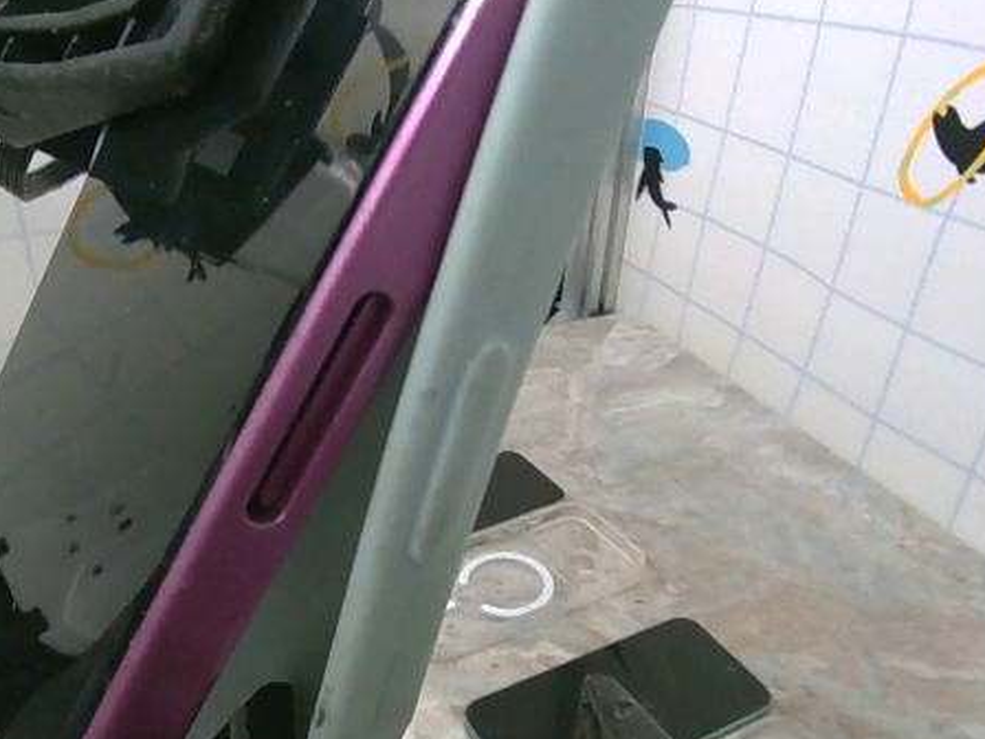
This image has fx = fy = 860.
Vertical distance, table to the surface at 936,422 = 5 cm
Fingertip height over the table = 27 cm
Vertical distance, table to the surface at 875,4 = 30 cm
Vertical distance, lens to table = 35 cm
